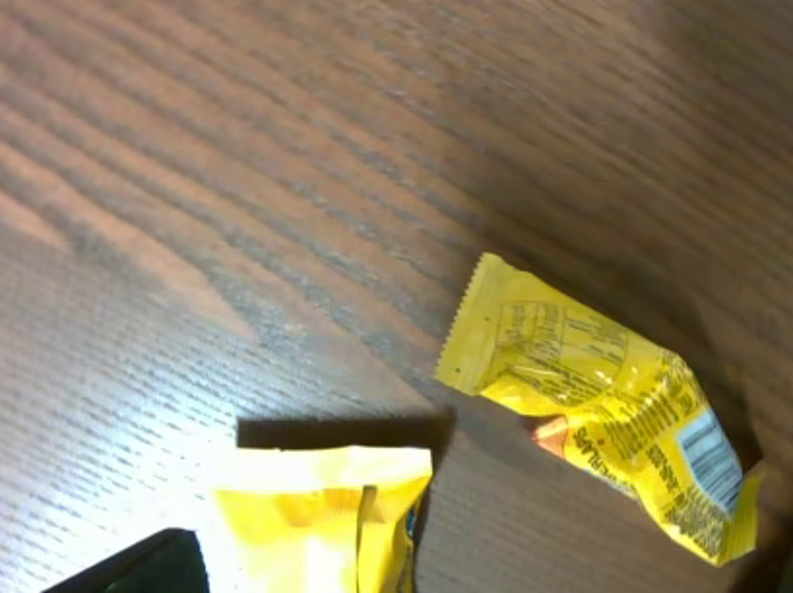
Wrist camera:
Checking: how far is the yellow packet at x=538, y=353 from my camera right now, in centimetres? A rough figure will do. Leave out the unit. 16
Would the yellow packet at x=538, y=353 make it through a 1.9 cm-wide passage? no
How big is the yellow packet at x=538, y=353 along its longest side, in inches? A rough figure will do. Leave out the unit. 4
